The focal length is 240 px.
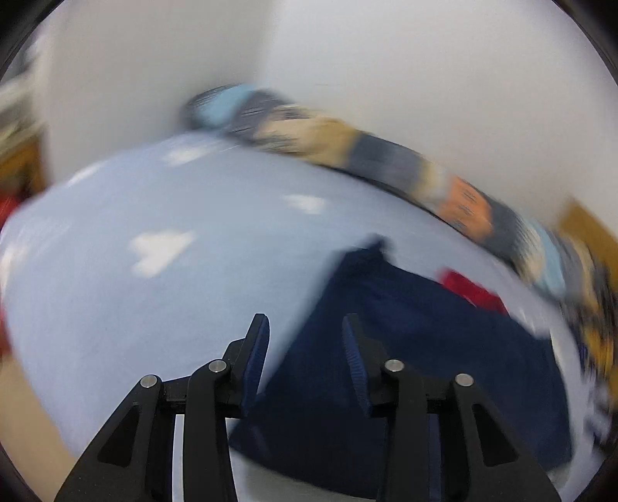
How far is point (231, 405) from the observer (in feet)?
0.207

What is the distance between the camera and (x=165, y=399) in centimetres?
6.1

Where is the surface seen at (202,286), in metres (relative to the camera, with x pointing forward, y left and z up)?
(0.256, 0.122, -0.032)

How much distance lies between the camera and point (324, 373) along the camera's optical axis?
0.631 feet

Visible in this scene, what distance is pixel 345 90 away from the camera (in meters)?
0.946

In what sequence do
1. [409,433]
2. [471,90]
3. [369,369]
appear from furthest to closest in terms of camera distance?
[471,90], [369,369], [409,433]

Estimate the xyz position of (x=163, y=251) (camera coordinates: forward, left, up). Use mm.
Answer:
(277, 193, 9)

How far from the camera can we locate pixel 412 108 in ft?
2.921

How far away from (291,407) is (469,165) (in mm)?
1285

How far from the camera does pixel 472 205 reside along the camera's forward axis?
0.580 m

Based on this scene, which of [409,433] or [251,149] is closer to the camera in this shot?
[409,433]

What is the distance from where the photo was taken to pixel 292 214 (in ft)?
1.405

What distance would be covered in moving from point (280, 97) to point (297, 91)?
43.8 centimetres

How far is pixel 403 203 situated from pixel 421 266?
29.3 centimetres

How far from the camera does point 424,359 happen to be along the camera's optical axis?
0.239m

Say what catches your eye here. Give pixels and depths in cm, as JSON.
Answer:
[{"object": "light blue bed sheet", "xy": [155, 289], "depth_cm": 23.1}, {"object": "long patchwork bolster", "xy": [386, 162], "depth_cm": 60.8}, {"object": "navy blue garment", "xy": [405, 347], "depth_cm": 24.7}]

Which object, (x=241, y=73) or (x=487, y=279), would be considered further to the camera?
(x=241, y=73)

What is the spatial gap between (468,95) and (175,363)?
1363 millimetres
